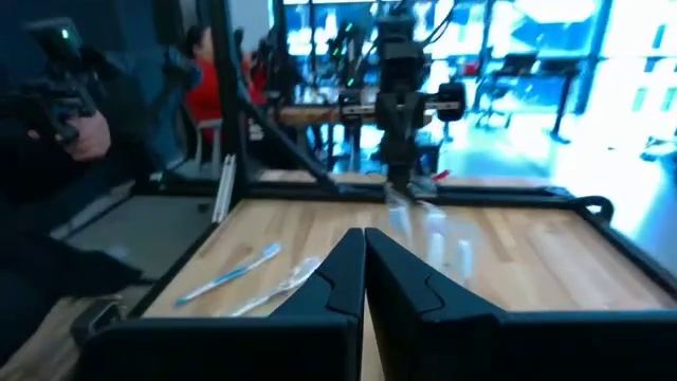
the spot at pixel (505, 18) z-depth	393 cm
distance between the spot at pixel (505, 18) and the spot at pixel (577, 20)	77 cm
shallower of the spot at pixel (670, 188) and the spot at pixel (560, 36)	the spot at pixel (670, 188)
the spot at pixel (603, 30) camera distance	381 cm
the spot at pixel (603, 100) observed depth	405 cm
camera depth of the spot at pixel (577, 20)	382 cm
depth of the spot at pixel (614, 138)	379 cm
